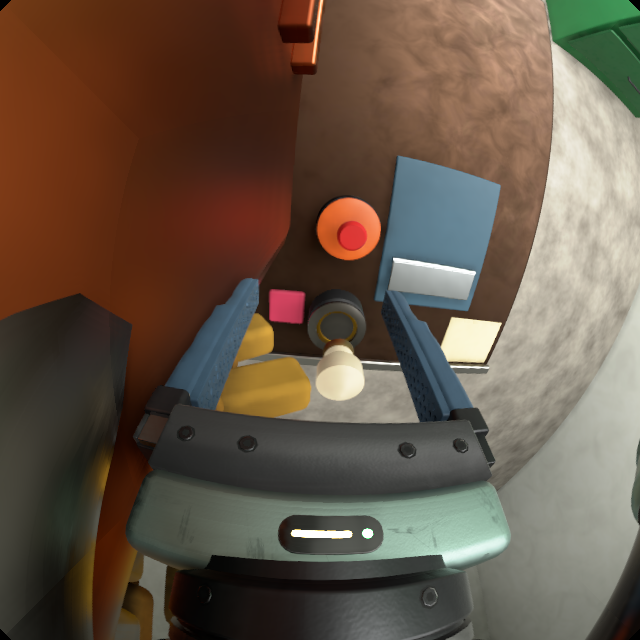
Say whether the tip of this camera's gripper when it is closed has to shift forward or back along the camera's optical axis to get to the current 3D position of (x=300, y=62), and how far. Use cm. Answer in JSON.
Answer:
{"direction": "forward", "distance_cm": 1.9}

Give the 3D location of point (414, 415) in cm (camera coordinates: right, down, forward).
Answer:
(73.2, 74.0, 190.0)

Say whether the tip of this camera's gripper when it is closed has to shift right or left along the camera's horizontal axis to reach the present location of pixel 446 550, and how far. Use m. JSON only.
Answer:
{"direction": "right", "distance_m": 0.023}

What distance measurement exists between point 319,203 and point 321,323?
217mm

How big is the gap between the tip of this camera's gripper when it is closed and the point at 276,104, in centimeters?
17.7

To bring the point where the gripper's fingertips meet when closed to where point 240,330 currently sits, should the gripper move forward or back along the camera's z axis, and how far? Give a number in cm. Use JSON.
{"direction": "back", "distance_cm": 4.3}

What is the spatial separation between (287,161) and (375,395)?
171.4 cm

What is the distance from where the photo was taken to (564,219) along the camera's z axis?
43.31 inches

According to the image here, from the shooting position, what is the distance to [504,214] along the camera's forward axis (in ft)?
1.38

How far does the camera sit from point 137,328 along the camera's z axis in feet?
0.21

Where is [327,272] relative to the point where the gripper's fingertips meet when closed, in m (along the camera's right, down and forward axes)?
(0.013, -0.075, 0.333)

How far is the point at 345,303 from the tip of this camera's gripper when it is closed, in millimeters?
304

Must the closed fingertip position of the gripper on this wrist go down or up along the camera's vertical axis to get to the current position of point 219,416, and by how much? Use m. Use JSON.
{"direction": "down", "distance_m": 0.039}

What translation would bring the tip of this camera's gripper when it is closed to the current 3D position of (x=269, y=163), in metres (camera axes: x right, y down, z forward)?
(-0.044, -0.118, 0.032)

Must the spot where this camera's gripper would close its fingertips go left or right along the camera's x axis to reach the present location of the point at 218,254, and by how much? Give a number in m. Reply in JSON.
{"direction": "left", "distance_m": 0.051}

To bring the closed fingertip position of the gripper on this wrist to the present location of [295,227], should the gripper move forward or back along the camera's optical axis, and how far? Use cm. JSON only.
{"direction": "forward", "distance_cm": 29.1}

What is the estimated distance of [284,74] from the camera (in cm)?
17.7

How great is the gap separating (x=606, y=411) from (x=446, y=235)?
10.366 feet

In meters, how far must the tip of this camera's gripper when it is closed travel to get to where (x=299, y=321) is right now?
0.38

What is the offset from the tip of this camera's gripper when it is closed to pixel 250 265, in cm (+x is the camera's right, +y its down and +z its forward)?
(-5.2, -2.5, 2.2)
